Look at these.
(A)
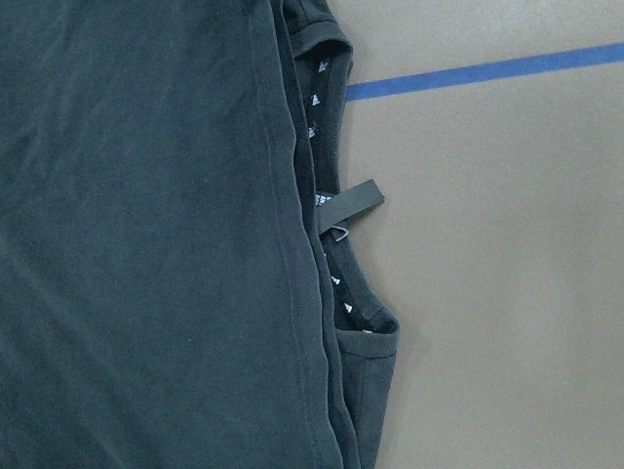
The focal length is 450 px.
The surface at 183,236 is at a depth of 31.5cm.
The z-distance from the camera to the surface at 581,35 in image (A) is 25.0cm.
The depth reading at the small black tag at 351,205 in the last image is 27.9cm.
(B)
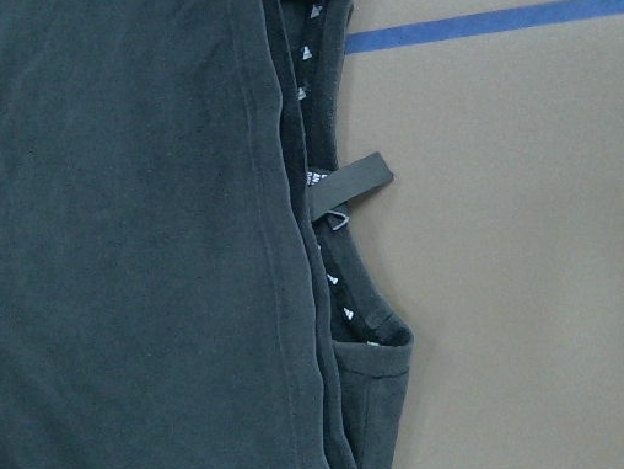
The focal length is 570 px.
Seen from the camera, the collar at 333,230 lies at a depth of 28.3cm.
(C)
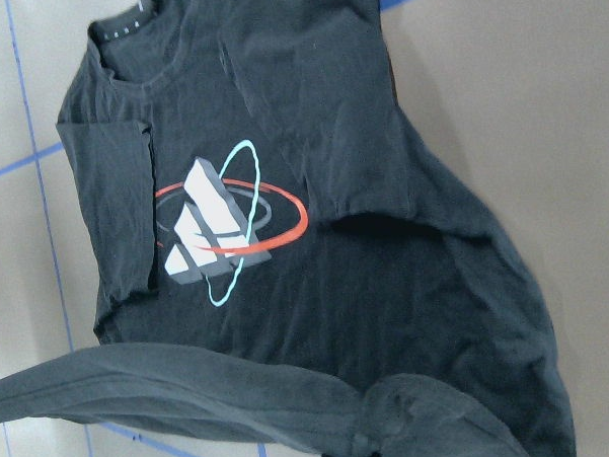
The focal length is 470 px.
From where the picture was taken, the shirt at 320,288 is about 37.5cm away.
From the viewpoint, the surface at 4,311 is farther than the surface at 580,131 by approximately 61.7cm.
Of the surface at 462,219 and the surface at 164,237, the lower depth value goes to the surface at 462,219.
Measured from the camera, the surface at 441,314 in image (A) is 27.4cm away.
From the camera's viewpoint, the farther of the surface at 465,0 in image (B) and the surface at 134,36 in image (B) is the surface at 134,36 in image (B).
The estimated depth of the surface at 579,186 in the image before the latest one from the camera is 26.1cm.
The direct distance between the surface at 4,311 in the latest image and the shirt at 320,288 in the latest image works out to 75.9cm.
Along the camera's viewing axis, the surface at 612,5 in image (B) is 25.3cm out.
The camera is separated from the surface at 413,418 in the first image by 28.0cm.
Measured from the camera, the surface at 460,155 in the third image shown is 29.6cm away.
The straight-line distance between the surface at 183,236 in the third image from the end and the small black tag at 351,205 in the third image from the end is 12.1cm.
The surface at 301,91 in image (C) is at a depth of 36.6cm.
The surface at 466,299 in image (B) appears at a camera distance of 27.7cm.
